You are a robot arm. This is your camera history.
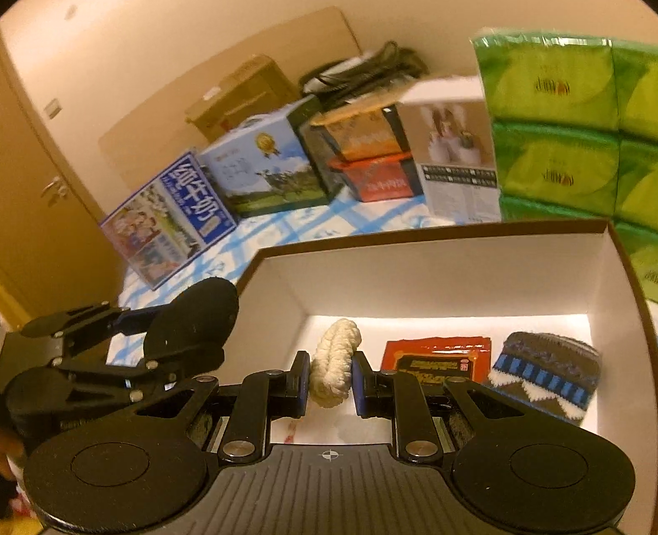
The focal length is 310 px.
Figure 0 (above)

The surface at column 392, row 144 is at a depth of 45.2 cm.
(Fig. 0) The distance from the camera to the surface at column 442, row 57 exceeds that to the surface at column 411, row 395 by 82.3 cm.
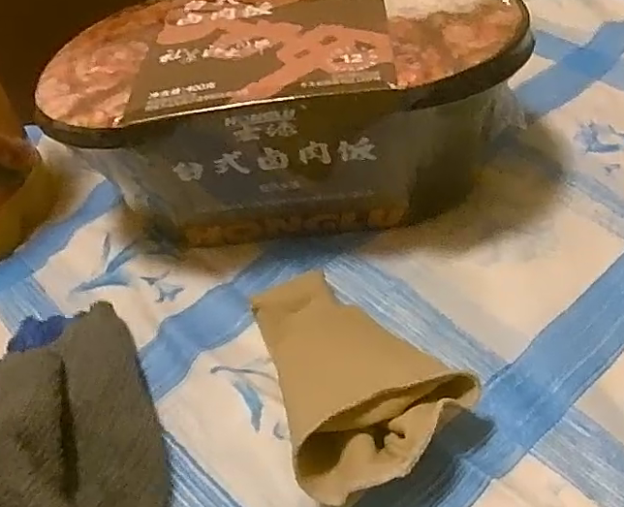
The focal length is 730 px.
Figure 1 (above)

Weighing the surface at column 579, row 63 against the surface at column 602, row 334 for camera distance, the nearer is the surface at column 602, row 334.
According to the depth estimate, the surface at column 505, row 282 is 28.6 cm from the camera.
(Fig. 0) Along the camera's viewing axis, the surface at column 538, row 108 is 20.1 cm out.
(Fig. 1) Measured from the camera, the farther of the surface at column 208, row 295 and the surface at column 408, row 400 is the surface at column 208, row 295.
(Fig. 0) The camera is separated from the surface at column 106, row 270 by 139.6 cm.
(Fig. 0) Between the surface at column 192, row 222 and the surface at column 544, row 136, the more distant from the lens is the surface at column 192, row 222.
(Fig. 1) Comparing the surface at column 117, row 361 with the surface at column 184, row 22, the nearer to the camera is the surface at column 117, row 361.
